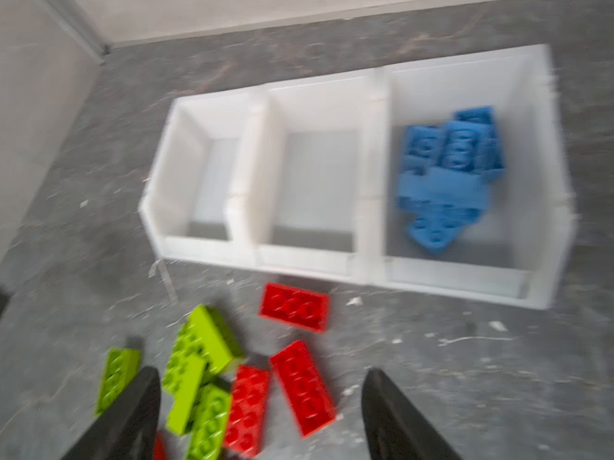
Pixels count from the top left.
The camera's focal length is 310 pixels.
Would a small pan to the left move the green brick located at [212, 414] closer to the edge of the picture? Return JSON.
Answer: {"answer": "no"}
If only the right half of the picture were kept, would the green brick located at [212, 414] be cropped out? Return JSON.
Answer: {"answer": "yes"}
